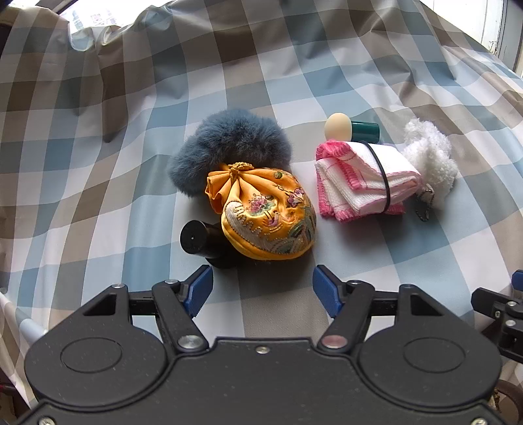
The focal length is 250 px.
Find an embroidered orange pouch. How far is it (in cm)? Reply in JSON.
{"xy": [265, 210], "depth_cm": 15.6}
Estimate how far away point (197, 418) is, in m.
0.034
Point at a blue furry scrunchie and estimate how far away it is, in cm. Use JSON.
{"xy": [231, 136], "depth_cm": 18.1}
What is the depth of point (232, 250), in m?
0.179
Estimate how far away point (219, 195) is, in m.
0.170
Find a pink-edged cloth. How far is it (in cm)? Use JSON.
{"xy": [351, 185], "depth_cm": 16.4}
